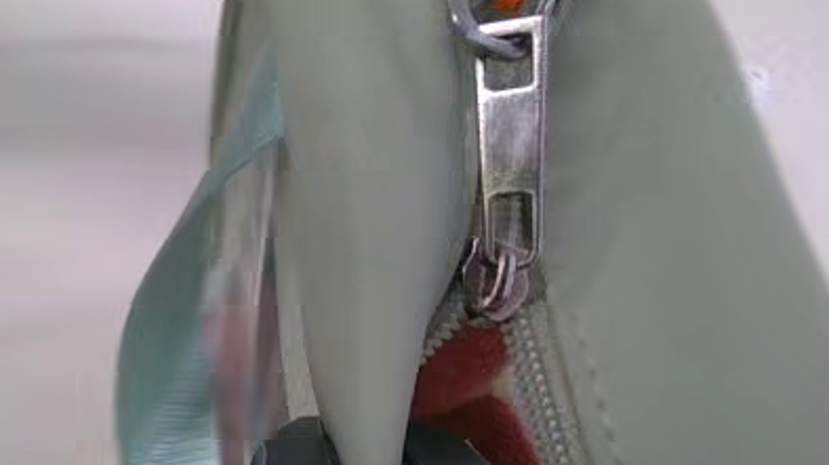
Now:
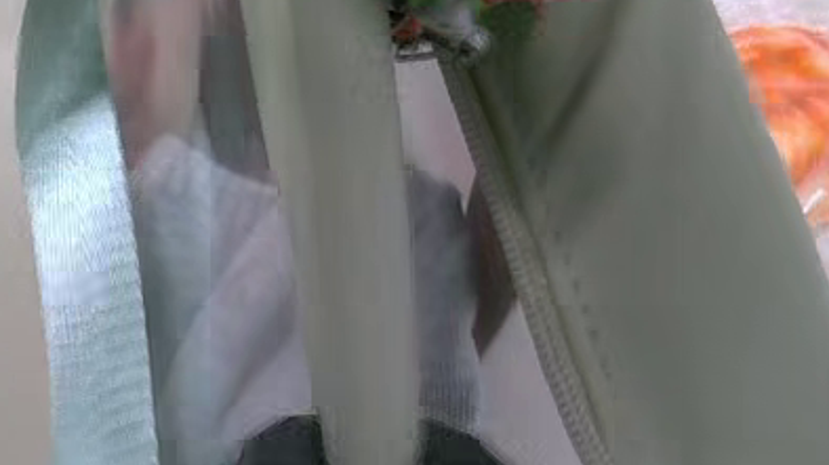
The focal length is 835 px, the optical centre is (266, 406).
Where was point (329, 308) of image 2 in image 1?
moved
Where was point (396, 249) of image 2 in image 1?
moved
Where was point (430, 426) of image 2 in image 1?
on the gripper
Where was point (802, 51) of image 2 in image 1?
out of view
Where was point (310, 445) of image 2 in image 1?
on the gripper
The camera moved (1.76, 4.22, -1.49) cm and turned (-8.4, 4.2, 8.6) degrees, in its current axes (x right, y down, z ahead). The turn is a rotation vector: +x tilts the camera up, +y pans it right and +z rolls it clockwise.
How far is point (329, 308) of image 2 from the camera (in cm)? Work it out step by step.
Match in image 1: it moved, so can't triangulate
Depth: about 7.9 cm
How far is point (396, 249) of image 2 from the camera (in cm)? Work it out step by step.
Match in image 1: it moved, so can't triangulate
Depth: about 8.1 cm
